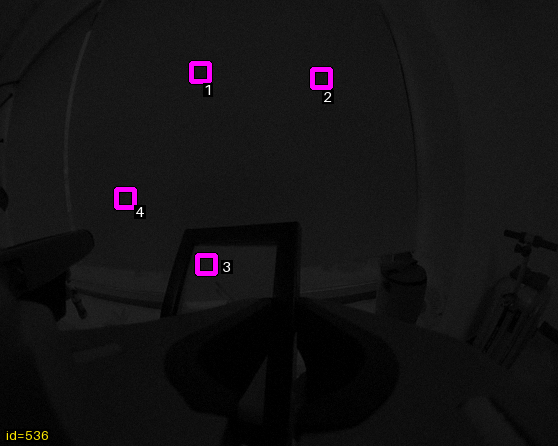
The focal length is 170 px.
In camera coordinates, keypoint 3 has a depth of 0.132 m.
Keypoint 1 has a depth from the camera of 0.496 m.
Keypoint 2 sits 0.502 m from the camera.
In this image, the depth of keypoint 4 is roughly 0.597 m.
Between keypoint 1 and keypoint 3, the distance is 0.741 m.
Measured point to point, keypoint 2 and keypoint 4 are 0.910 m apart.
